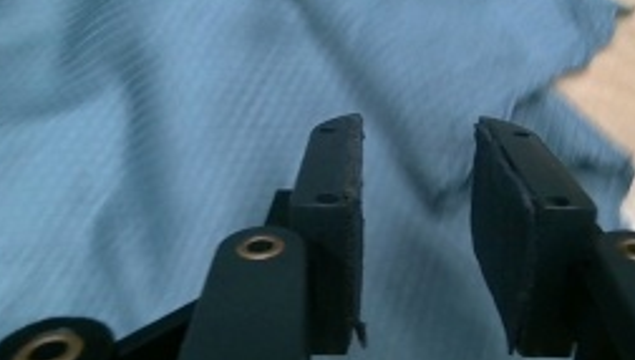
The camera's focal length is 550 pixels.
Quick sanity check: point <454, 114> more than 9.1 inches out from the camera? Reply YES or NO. NO
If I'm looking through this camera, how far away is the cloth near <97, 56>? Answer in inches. 5.8 inches
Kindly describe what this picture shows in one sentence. The picture shows the two dark jaws of an open gripper above a rumpled blue textured cloth, with a light tan surface visible at the right edge.
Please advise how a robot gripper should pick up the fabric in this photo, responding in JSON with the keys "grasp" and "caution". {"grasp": "Close the jaws on a raised fold or a free edge of the fabric, then lift slowly.", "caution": "Avoid pressing the jaws hard into the surface beneath the fabric."}
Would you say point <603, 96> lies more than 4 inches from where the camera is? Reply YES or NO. YES
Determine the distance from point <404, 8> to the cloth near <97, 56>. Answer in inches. 3.3 inches
